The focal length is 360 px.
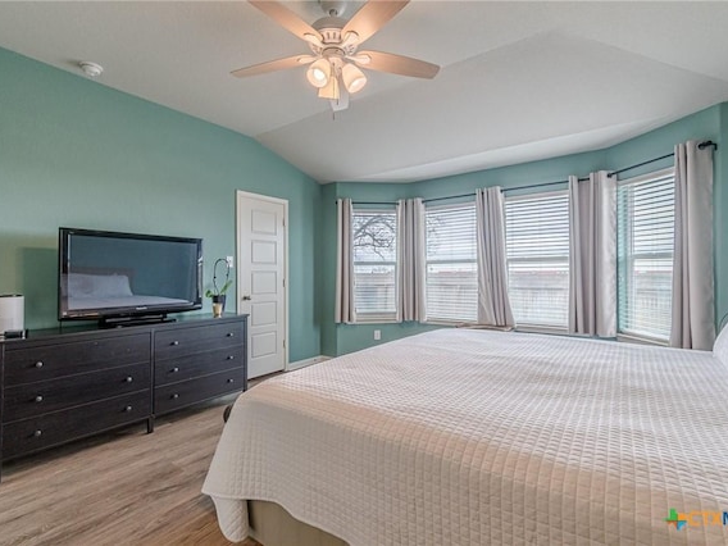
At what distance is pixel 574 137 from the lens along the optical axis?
3162 mm

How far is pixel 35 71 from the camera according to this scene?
2.50 meters

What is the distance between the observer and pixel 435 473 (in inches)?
38.9

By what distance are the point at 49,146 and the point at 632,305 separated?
4.98 meters

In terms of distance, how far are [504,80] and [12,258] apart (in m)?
3.67

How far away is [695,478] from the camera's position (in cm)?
79

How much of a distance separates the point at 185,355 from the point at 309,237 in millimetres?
2273

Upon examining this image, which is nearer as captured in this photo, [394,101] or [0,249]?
[0,249]

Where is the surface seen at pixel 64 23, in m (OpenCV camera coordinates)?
(-1.80, -1.50, 2.14)

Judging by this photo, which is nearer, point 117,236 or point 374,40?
point 374,40

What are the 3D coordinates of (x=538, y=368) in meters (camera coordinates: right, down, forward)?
(0.85, 0.46, 1.72)

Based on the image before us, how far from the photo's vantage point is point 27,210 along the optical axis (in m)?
2.48

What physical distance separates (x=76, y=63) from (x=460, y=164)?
3433mm

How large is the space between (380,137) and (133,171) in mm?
2237

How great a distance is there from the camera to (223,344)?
3164mm

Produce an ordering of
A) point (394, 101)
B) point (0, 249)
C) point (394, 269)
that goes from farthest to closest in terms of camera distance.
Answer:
1. point (394, 269)
2. point (394, 101)
3. point (0, 249)

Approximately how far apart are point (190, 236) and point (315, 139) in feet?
5.28

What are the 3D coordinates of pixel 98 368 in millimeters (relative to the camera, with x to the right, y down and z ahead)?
(-1795, 644, 2398)

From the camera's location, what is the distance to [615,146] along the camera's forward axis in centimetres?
338

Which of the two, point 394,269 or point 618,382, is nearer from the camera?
point 618,382

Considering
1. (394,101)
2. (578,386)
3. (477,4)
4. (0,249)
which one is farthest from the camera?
(394,101)

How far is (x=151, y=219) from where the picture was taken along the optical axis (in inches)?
123

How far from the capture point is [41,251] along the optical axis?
2533 mm
